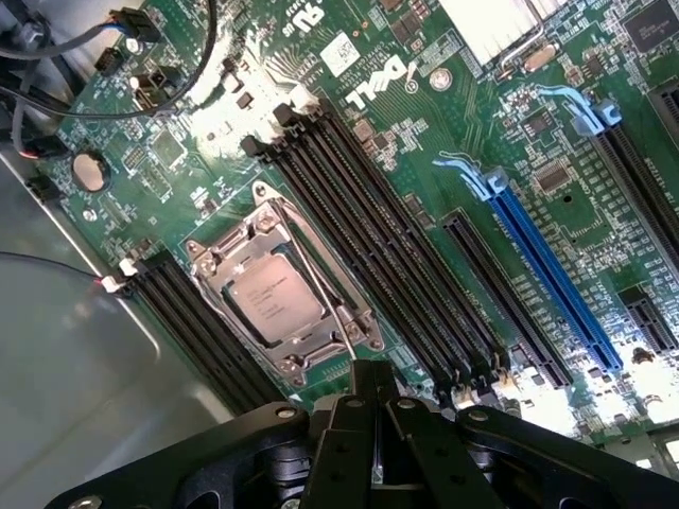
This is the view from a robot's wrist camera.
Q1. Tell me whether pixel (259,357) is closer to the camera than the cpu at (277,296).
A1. No.

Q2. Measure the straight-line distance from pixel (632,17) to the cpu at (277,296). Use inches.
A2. 7.0

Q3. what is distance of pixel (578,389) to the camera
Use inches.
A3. 7.4

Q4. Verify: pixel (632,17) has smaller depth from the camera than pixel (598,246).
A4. Yes.

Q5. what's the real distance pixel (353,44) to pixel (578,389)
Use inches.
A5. 7.1

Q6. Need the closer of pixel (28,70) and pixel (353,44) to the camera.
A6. pixel (353,44)

